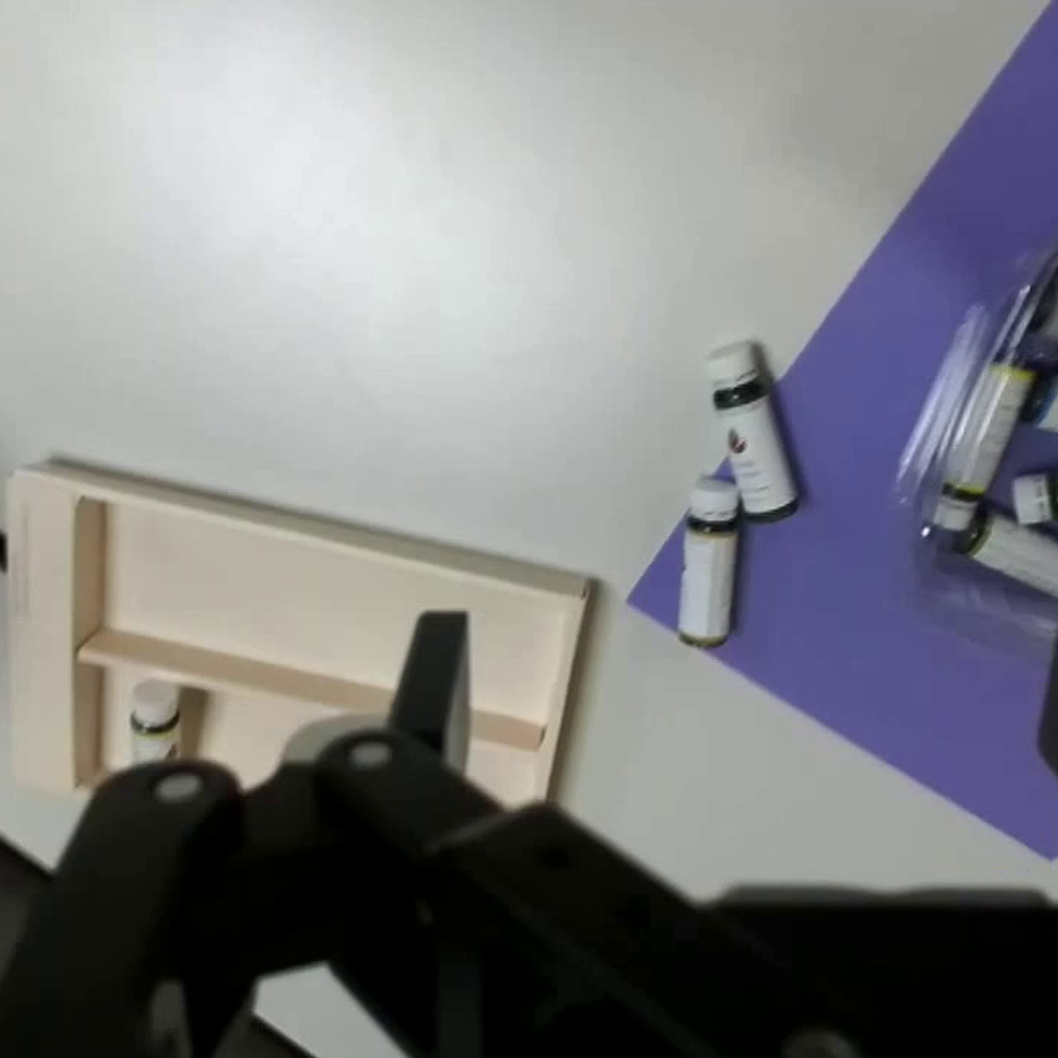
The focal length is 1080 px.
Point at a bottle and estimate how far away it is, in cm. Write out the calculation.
Pixel: (756, 450)
Edge pixels: (727, 345), (775, 519)
Size in pixels = √((775 − 727)² + (519 − 345)²) = 180 px
Real size ≈ 8.0 cm
Depth = focal length × real size ÷ size in pixels = 1080 × 8.0 ÷ 180 = 48.0 cm
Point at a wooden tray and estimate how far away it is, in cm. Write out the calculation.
Pixel: (227, 597)
Edge pixels: (10, 616), (561, 726)
Size in pixels = √((561 − 10)² + (726 − 616)²) = 562 px
Real size ≈ 29.1 cm
Depth = focal length × real size ÷ size in pixels = 1080 × 29.1 ÷ 562 = 55.9 cm
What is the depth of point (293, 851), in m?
0.111
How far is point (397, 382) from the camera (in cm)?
50.7
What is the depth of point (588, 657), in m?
0.546
